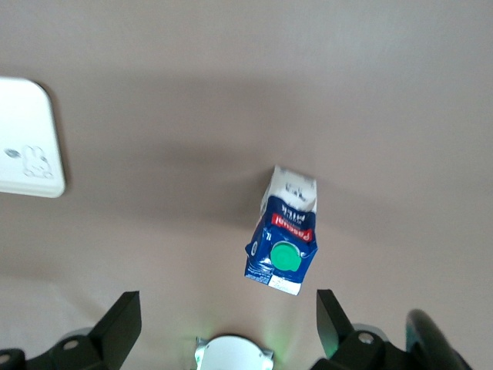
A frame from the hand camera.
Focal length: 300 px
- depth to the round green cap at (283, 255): 13.5 in
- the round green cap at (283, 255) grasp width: 1.3 in
